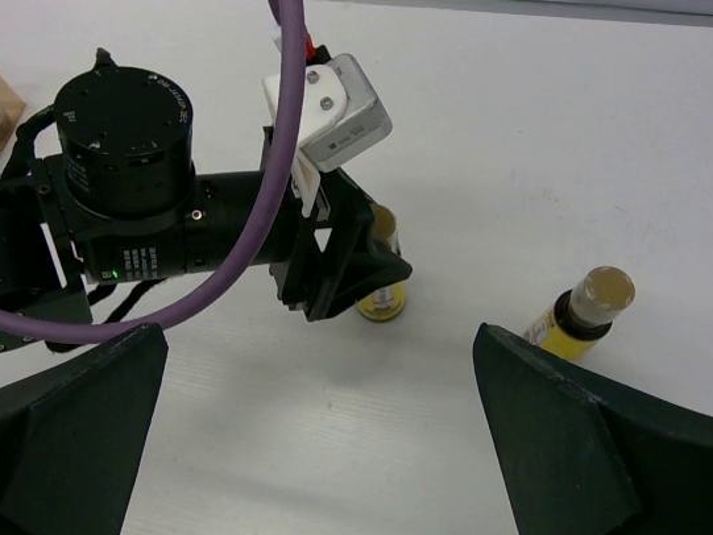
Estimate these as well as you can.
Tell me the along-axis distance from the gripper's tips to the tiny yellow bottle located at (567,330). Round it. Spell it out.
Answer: Eleven centimetres.
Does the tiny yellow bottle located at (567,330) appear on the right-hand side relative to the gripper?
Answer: Yes.
